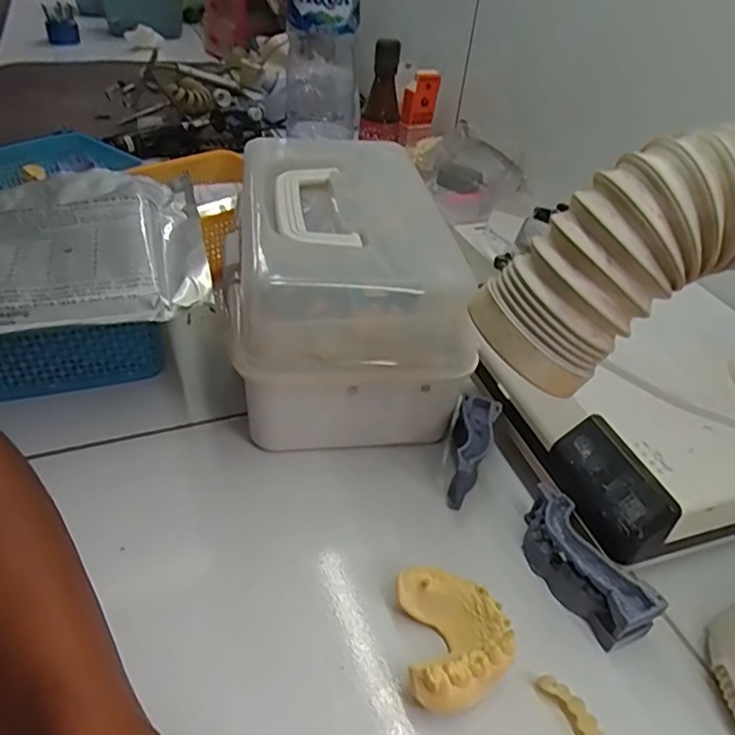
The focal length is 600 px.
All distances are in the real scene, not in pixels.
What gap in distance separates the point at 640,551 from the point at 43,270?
40.0 centimetres

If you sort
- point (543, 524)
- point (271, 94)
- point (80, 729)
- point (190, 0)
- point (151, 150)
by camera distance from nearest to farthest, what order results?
point (80, 729)
point (543, 524)
point (151, 150)
point (271, 94)
point (190, 0)

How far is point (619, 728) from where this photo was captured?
293 mm

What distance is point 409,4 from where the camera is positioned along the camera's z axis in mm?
1186

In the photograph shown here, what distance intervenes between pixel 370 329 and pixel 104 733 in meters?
0.23

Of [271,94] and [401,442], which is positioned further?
[271,94]

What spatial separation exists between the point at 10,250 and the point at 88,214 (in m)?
0.06

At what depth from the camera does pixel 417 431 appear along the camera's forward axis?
0.41 metres

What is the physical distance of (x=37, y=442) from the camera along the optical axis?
0.38m

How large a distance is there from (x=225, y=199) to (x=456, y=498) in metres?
0.40

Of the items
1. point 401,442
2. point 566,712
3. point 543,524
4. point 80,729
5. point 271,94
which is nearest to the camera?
point 80,729

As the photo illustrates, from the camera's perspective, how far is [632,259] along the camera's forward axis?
230 mm

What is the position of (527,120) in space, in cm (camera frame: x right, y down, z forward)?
(21.9, -33.9, 81.9)

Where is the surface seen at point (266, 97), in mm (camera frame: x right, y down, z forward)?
(-154, -411, 912)

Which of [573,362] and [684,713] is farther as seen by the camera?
[684,713]

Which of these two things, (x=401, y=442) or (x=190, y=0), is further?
(x=190, y=0)

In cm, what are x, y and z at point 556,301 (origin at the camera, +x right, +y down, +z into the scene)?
(7.7, -2.7, 24.4)

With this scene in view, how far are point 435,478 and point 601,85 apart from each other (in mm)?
686

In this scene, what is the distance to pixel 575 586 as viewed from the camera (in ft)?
1.07

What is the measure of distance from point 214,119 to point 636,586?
786mm

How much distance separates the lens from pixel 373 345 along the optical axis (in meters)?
0.37

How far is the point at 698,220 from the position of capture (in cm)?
22.2

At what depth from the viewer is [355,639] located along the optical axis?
1.016 feet
